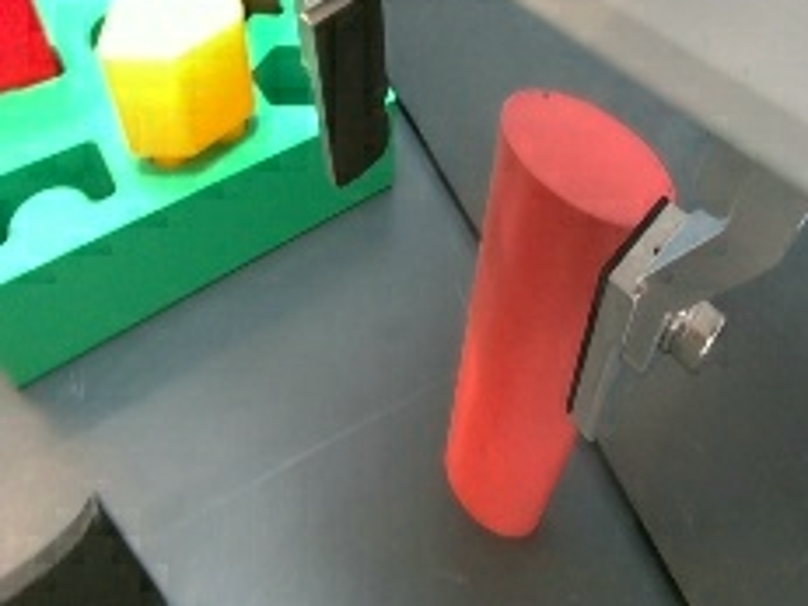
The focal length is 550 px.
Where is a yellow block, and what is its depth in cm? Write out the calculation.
Location: (173, 50)
Edges: (104, 69), (246, 52)
Size in pixels = sqrt((246 - 104)**2 + (69 - 52)**2) = 143 px
Physical size ~ 6.3 cm
Distance = focal length * physical size / size in pixels = 550 * 6.3 / 143 = 24.2 cm
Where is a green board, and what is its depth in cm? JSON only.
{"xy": [96, 239], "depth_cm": 25.4}
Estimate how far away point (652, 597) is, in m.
0.255
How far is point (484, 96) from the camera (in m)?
0.348
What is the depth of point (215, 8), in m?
0.257
